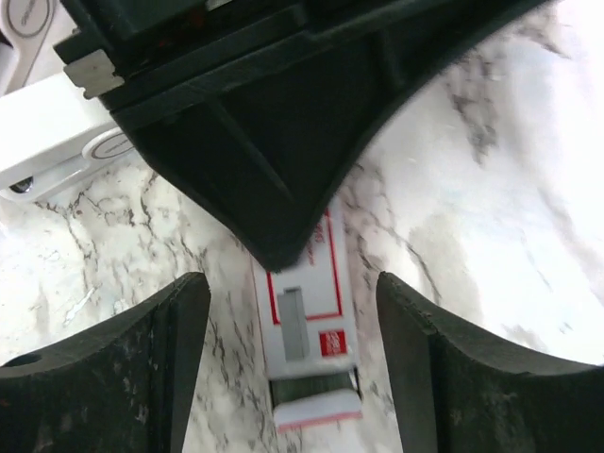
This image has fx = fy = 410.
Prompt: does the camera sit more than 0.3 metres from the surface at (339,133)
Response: No.

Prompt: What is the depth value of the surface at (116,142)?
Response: Roughly 0.15 metres.

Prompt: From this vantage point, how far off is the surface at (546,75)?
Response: Roughly 0.17 metres.

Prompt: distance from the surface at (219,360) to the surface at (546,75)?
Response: Roughly 0.18 metres.

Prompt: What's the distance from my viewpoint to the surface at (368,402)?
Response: Roughly 0.17 metres.

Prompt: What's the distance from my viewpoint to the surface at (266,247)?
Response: Roughly 0.14 metres.

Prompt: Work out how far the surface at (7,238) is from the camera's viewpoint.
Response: Roughly 0.17 metres.

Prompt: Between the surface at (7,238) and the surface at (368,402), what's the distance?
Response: Roughly 0.17 metres.

